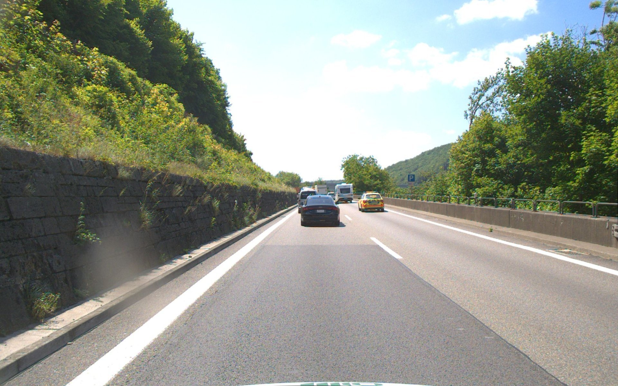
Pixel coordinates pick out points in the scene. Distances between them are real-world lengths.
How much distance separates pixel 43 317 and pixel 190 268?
5015mm

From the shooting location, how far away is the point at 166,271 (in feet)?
30.8

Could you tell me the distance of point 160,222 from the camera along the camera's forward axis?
36.9 ft

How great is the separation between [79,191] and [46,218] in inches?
45.7

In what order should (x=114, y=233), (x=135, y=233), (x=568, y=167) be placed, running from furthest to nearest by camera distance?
(x=568, y=167) → (x=135, y=233) → (x=114, y=233)

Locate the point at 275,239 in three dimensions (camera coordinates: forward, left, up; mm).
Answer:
(17675, 1320, -1613)

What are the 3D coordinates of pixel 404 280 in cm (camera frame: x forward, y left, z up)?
(922, -160, -154)

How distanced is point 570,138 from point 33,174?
21.3 metres

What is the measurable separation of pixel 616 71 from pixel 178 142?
1950 centimetres

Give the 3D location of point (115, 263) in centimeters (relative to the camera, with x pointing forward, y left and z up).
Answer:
(807, 309, -109)

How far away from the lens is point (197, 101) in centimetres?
6918

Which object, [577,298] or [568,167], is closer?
[577,298]

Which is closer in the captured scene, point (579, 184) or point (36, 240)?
point (36, 240)

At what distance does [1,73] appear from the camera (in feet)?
35.6

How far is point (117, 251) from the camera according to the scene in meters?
8.33

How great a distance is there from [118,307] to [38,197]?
5.44 ft

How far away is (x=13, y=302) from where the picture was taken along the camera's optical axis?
5.27 metres

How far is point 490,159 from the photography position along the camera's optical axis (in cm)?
3499

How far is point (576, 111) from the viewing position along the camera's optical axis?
2304cm

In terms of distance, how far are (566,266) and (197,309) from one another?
8.14 metres

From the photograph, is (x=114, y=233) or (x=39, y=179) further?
(x=114, y=233)

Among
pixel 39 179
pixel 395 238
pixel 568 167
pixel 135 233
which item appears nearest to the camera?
pixel 39 179

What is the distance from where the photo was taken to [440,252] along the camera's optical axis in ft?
44.9
